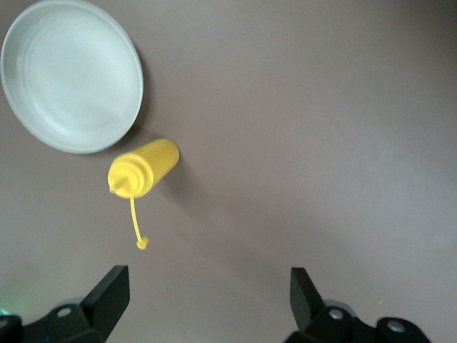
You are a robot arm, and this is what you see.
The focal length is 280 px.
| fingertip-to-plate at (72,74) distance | 15 inches |
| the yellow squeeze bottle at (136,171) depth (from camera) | 11 inches |
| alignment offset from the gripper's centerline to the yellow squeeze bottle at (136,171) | Left: 3 inches, then up: 2 inches |
